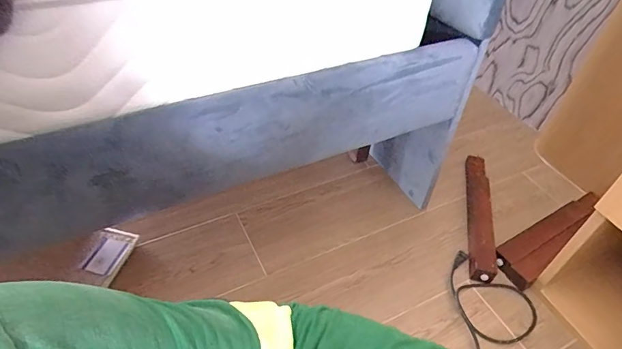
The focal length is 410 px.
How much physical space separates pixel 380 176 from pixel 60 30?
0.856m

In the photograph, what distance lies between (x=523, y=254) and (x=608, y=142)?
41.5 centimetres

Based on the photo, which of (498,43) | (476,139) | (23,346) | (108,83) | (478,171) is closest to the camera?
(23,346)

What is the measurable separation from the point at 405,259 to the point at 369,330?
651 mm

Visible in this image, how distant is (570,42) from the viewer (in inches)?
46.93

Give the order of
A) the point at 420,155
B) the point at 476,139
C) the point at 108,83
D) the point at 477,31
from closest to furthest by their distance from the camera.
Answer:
the point at 108,83, the point at 477,31, the point at 420,155, the point at 476,139

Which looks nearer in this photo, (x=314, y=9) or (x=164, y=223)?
(x=314, y=9)

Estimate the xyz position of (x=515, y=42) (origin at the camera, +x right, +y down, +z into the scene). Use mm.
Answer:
(683, -440, 1356)

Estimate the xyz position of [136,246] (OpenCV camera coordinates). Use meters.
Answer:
(-0.402, 0.165, 0.935)

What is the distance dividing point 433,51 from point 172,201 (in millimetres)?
492

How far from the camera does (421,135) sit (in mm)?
927

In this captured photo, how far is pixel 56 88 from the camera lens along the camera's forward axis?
48.1 cm

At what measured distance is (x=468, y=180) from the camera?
1.120 m

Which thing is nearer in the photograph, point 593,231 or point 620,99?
point 593,231

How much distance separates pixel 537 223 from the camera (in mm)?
1002

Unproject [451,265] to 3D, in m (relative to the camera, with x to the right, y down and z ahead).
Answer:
(0.324, 0.209, 0.935)

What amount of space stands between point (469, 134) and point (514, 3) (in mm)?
449

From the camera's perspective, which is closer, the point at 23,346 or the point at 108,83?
the point at 23,346

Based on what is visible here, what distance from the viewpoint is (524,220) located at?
103.0cm

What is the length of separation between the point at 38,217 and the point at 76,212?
0.136 feet

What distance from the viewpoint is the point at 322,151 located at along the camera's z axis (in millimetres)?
681

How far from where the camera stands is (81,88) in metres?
0.497

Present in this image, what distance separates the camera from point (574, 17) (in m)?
1.165
